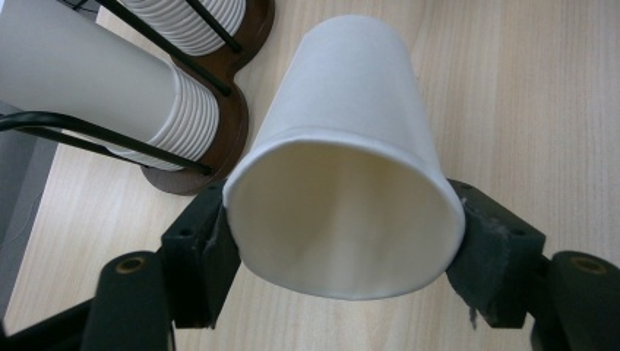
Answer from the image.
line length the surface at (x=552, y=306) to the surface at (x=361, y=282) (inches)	1.8
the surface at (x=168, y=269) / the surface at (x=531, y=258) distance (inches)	2.9
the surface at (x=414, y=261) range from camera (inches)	3.3
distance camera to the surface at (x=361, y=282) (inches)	3.6
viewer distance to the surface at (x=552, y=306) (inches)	2.2
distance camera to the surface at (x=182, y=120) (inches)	8.3
